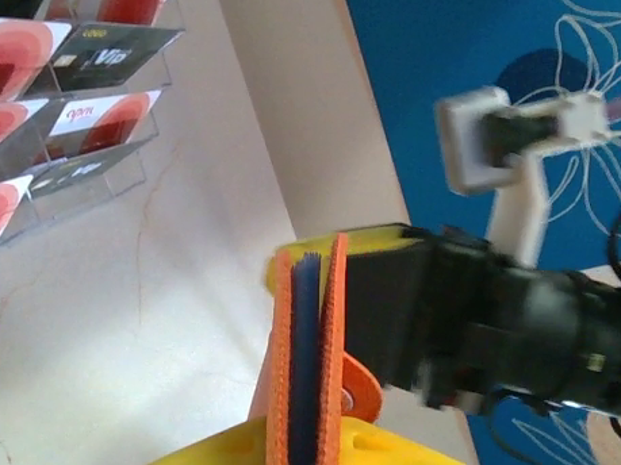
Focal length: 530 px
**Question:** If I'm looking through this camera, how far away is pixel column 14, row 64?
a. 21.2 cm
b. 41.6 cm
**Answer:** a

**Question:** In the actual world, pixel column 345, row 449 is how far from pixel column 282, row 331?
**Answer:** 1.9 cm

**Question:** Depth of pixel column 2, row 37 from the viewer?
a. 19.3 cm
b. 35.7 cm
**Answer:** a

**Question:** pixel column 436, row 417 further than 50 cm from cam
a. No
b. Yes
**Answer:** b

**Question:** Which is closer: pixel column 345, row 449, pixel column 85, row 284?
a. pixel column 85, row 284
b. pixel column 345, row 449
**Answer:** b

**Question:** Now find how far pixel column 436, row 417 is from pixel column 14, row 64.
a. 131.7 cm
b. 70.2 cm
**Answer:** b

**Question:** does the camera sit more than 70 cm from pixel column 35, row 223
a. Yes
b. No
**Answer:** b

**Question:** What's the depth to pixel column 282, row 331?
a. 15.9 cm
b. 4.1 cm
c. 8.0 cm
d. 31.5 cm
**Answer:** c

